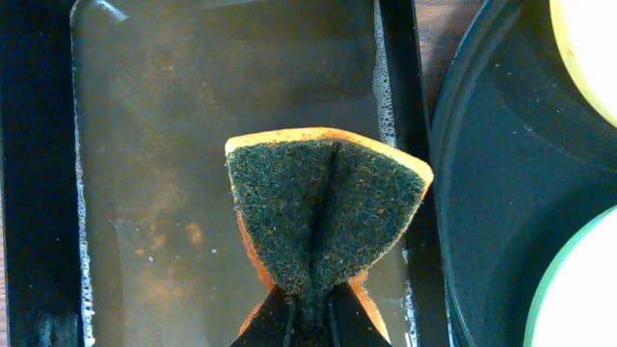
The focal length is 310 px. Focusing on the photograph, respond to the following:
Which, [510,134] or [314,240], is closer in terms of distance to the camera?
[314,240]

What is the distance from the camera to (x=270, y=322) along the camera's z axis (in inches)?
2.44

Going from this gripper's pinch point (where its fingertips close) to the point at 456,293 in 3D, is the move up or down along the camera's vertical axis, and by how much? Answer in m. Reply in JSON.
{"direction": "down", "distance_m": 0.027}

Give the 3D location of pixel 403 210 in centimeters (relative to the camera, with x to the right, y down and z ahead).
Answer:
(2.3, 0.9, 7.8)

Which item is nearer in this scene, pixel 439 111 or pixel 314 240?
pixel 314 240

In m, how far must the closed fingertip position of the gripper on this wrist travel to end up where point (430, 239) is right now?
0.068

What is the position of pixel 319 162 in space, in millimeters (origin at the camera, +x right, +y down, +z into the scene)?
(2, -3, 77)

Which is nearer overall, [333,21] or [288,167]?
[288,167]

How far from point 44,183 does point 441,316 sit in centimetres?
19.6

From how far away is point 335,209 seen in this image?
0.079 metres

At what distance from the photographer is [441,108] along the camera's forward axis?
0.501 ft

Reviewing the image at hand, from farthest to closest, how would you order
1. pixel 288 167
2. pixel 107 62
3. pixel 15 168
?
pixel 107 62 > pixel 15 168 > pixel 288 167

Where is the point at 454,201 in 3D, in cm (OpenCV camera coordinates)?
(7.4, 1.4, 16.0)

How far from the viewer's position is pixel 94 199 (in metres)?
0.171

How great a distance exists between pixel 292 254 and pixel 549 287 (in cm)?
14.9

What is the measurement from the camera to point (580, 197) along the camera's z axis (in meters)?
0.158

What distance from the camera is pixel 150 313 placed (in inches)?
6.60

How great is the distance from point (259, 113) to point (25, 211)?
0.118 m

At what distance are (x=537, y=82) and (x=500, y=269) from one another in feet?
0.323

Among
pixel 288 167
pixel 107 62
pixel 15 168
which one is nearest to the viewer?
pixel 288 167

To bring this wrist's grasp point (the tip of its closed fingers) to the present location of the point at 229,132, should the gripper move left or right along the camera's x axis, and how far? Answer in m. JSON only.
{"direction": "left", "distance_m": 0.043}

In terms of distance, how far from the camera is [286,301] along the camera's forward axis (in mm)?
72

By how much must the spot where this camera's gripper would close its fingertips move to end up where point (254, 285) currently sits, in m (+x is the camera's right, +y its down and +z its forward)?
(-0.029, 0.026, 0.071)

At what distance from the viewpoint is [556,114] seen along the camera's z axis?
16.0 cm

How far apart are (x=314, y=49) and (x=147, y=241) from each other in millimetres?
138

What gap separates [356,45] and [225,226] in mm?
120

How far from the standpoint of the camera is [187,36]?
173 mm
